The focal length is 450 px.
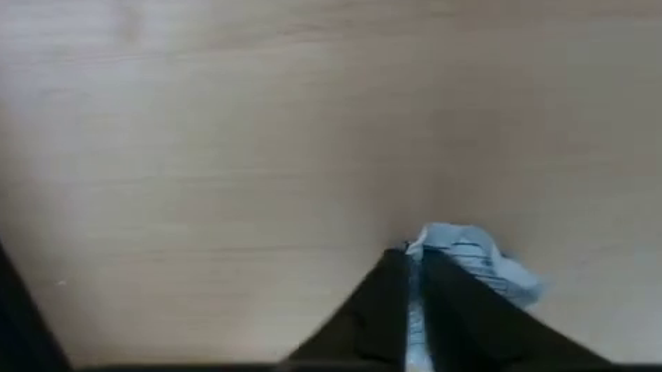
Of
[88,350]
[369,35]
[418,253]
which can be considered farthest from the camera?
[88,350]

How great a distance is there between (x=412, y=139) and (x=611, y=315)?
0.066 m

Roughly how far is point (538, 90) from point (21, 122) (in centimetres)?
9.9

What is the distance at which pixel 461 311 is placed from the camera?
7.2cm

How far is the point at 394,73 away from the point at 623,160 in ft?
0.160

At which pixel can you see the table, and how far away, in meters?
[200, 98], 0.087 meters

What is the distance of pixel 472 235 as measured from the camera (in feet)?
0.313

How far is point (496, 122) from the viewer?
0.083 meters

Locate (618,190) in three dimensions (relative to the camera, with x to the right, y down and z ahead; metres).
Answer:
(0.059, 0.001, 0.087)

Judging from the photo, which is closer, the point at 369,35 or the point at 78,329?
the point at 369,35

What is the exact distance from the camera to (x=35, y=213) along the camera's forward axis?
102 mm

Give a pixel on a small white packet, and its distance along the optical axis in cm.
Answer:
(476, 259), 9.8 cm

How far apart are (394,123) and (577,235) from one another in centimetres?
4.7

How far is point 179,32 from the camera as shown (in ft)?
0.268

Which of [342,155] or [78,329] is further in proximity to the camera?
[78,329]

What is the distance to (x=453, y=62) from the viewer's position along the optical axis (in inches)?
3.12

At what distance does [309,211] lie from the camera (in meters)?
0.096

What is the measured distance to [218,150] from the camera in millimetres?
91

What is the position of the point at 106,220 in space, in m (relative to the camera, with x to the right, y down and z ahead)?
(-0.048, 0.007, 0.101)
